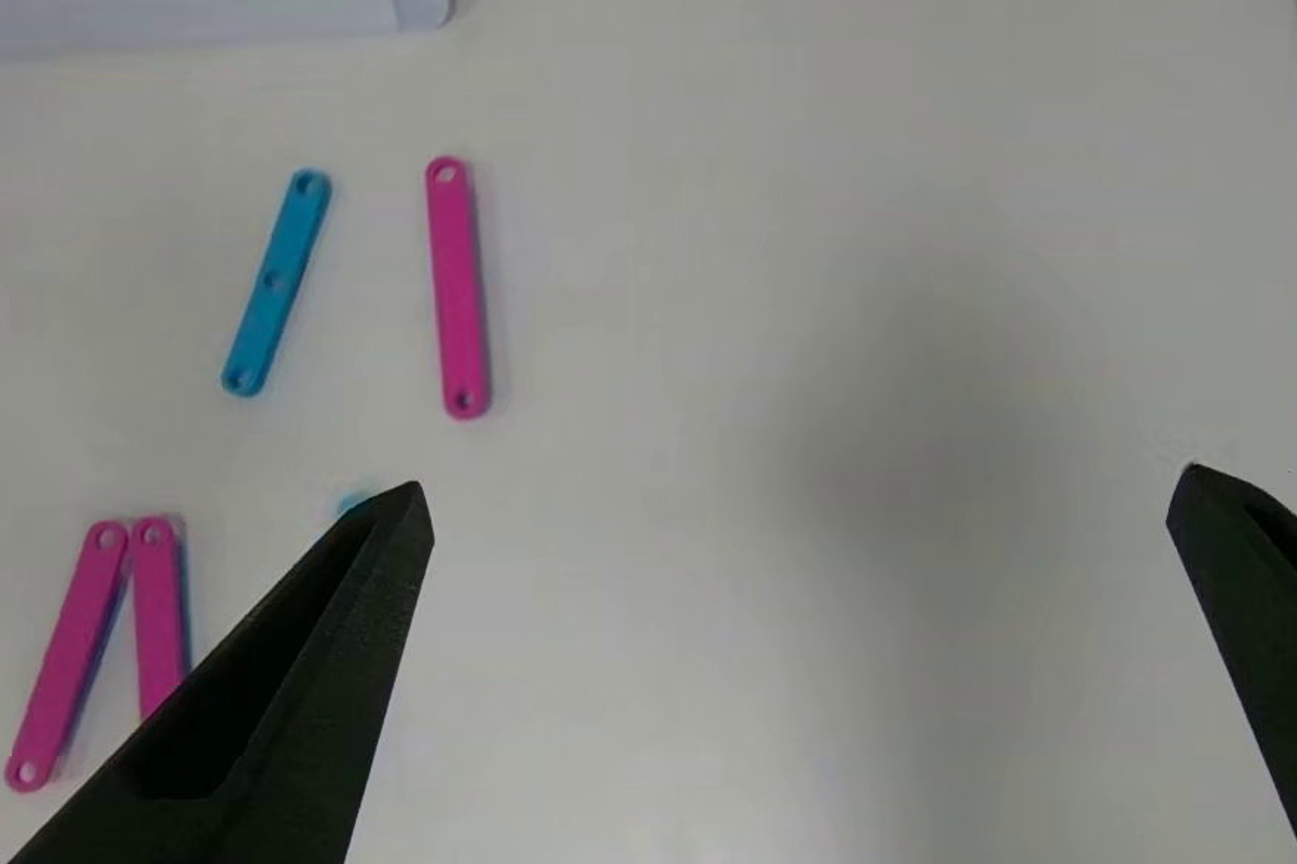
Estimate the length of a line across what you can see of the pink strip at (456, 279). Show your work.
Real size ≈ 13.0 cm
Opposite edges: (445, 156), (470, 418)
Size in pixels = √((470 − 445)² + (418 − 156)²) = 263 px
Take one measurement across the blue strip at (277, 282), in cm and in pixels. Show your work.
Real size ≈ 11.7 cm
Opposite edges: (238, 395), (316, 172)
Size in pixels = √((316 − 238)² + (395 − 172)²) = 236 px
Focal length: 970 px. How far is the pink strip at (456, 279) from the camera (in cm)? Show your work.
Depth = focal length × real size / size in pixels = 970 × 13.0 / 263 = 47.9 cm
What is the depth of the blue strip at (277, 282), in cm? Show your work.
Depth = focal length × real size / size in pixels = 970 × 11.7 / 236 = 48.1 cm
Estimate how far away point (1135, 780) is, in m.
0.414
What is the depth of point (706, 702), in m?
0.432
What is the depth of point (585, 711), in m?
0.435
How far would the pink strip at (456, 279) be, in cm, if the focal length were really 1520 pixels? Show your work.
Depth = focal length × real size / size in pixels = 1520 × 13.0 / 263 = 75.1 cm
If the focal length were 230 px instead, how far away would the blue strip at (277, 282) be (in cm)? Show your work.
Depth = focal length × real size / size in pixels = 230 × 11.7 / 236 = 11.4 cm
